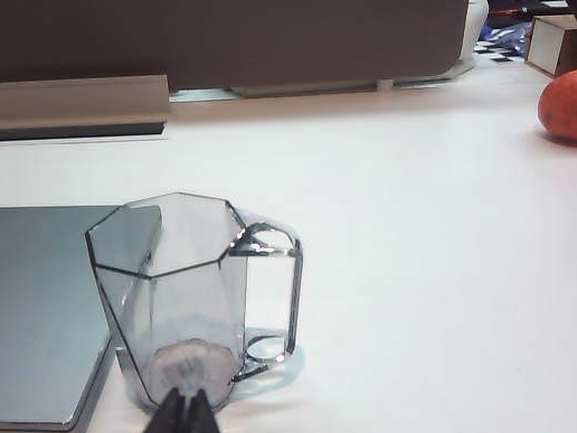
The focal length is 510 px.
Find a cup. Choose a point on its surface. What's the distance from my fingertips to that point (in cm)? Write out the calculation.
Where the fingertips would meet: pixel (189, 410), depth ≈ 9.6 cm
Cup: pixel (169, 255), depth ≈ 30.8 cm
Forward = object depth − fingertip depth = 30.8 − 9.6 = 21.2 cm
Right of the fingertips ≈ -3.2 cm
Down from the fingertips ≈ -1.1 cm
Straight-line distance = √(forward² + right² + down²) = √(21.2² + (-3.2)² + (-1.1)²) = 21.5 cm
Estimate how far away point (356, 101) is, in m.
0.743
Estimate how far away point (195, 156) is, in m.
0.605
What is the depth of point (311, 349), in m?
0.320
